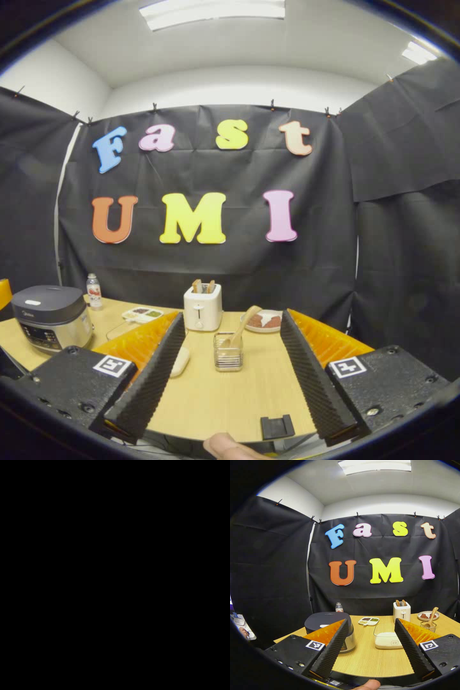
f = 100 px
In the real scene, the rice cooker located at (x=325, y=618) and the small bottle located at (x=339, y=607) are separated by 37.6cm, point to point.
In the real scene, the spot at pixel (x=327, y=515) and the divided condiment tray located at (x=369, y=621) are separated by 180.7cm, point to point.
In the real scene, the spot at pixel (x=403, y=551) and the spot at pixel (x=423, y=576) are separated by 36.7cm, point to point.
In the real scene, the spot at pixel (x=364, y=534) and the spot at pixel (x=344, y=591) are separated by 73.7cm, point to point.
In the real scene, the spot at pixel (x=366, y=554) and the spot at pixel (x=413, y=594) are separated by 67.4cm, point to point.
